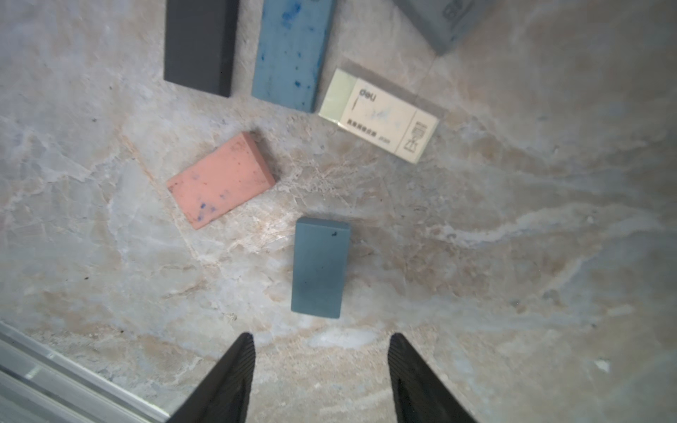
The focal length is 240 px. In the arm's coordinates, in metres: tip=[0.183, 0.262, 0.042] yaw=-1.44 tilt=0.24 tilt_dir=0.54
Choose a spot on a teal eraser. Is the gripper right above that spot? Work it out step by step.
Teal eraser: at (318, 267)
Going straight down, the gripper lands at: (329, 311)
Error right in the picture ≈ -0.005 m
Error up in the picture ≈ 0.022 m
Picture right, in the arm's axes = (cos(yaw), sin(yaw)) = (cos(-1.44), sin(-1.44)) = (0.130, -0.991)
Picture up, in the arm's axes = (-sin(yaw), cos(yaw)) = (0.991, 0.130)
Move = error right * picture right + error up * picture up = -0.005 * (0.130, -0.991) + 0.022 * (0.991, 0.130) = (0.021, 0.008) m
Target = tip + move = (0.183, 0.262) + (0.021, 0.008) = (0.204, 0.270) m
Length of the move = sqrt(0.021^2 + 0.008^2) = 0.022 m
Lined up (within 0.02 m)? 0.022 >= 0.02, so no
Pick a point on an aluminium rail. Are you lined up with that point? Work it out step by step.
Aluminium rail: at (55, 369)
Going straight down, the gripper lands at: (329, 311)
Error right in the picture ≈ -0.191 m
Error up in the picture ≈ -0.070 m
Picture right, in the arm's axes = (cos(yaw), sin(yaw)) = (cos(-1.44), sin(-1.44)) = (0.130, -0.991)
Picture up, in the arm's axes = (-sin(yaw), cos(yaw)) = (0.991, 0.130)
Move = error right * picture right + error up * picture up = -0.191 * (0.130, -0.991) + (-0.070) * (0.991, 0.130) = (-0.094, 0.180) m
Target = tip + move = (0.183, 0.262) + (-0.094, 0.180) = (0.089, 0.442) m
Length of the move = sqrt((-0.094)^2 + 0.180^2) = 0.203 m
Lined up (within 0.02 m)? 0.203 >= 0.02, so no
